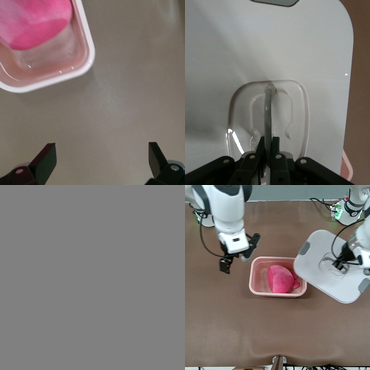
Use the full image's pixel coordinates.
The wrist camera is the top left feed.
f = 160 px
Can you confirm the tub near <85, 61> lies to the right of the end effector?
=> no
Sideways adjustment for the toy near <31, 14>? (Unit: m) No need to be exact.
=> left by 0.16 meters
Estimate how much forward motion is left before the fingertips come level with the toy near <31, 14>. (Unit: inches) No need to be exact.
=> 8 inches
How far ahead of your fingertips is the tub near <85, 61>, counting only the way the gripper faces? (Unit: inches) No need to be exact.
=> 9 inches
